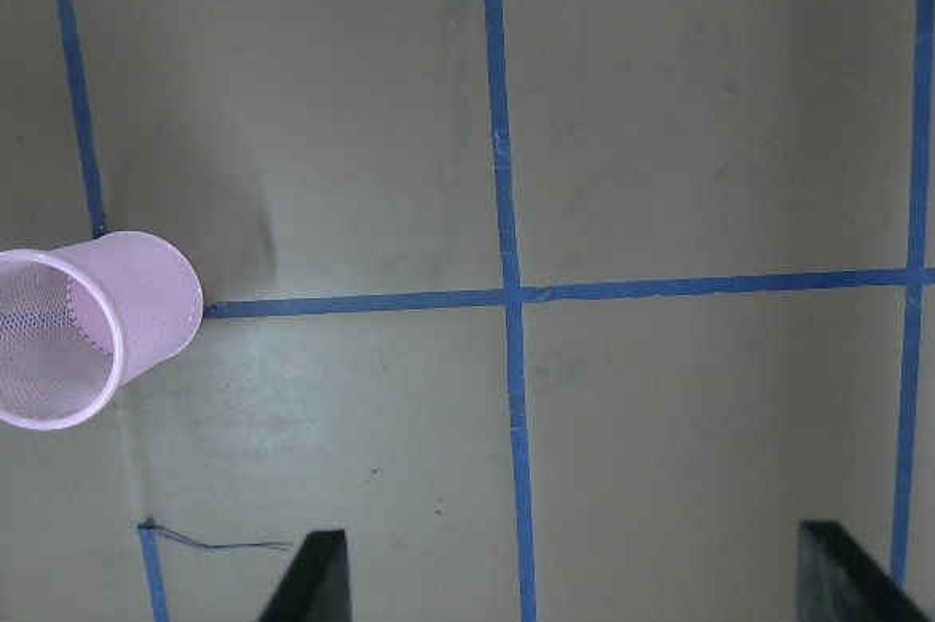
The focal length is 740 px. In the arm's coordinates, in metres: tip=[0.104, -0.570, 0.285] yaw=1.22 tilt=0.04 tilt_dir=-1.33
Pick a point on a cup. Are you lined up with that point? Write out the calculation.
Cup: pixel (88, 324)
Going straight down, the gripper lands at: (549, 308)
Offset right in the picture ≈ -0.281 m
Offset up in the picture ≈ -0.004 m
Picture right, in the arm's axes = (cos(yaw), sin(yaw)) = (cos(1.22), sin(1.22)) = (0.344, 0.939)
Picture up, in the arm's axes = (-sin(yaw), cos(yaw)) = (-0.939, 0.344)
Move = offset right × picture right + offset up × picture up = -0.281 × (0.344, 0.939) + (-0.004) × (-0.939, 0.344) = (-0.093, -0.265) m
New position = tip + move = (0.104, -0.570) + (-0.093, -0.265) = (0.011, -0.835) m
Distance to move = √((-0.093)² + (-0.265)²) = 0.281 m
Lined up (within 0.02 m)? 0.281 ≥ 0.02, so no
